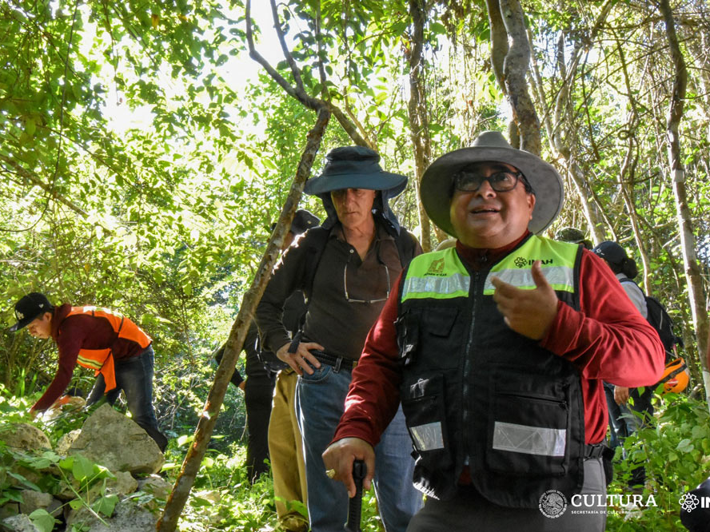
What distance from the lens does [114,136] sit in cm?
676

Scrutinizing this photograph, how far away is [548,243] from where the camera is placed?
2.03 m

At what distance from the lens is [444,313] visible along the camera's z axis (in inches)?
76.3

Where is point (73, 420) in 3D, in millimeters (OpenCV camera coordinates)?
(-2550, 1400, 6225)

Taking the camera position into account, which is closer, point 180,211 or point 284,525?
point 284,525

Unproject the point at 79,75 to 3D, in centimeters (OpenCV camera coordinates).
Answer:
(-214, -148, 535)

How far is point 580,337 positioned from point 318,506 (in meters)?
1.77

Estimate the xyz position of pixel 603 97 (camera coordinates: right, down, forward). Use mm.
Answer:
(3274, -2219, 9055)

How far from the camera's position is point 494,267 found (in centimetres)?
199

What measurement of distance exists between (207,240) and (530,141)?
4781mm

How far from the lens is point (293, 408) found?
3.69 meters

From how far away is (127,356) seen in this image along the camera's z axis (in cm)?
618

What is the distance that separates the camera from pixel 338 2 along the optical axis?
188 inches

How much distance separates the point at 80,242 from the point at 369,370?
7.07m

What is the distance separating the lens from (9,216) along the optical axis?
8557 millimetres

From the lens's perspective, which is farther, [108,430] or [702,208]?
[702,208]

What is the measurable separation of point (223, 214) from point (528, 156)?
18.0ft

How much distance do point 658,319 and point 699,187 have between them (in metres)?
5.76

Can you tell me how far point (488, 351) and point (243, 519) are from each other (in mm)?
2843

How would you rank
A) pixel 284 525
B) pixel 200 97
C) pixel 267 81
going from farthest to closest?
1. pixel 267 81
2. pixel 200 97
3. pixel 284 525

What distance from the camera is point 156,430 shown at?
6.20 m

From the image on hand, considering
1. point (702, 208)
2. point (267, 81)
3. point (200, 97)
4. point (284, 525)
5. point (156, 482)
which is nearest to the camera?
point (284, 525)

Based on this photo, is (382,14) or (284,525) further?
(382,14)
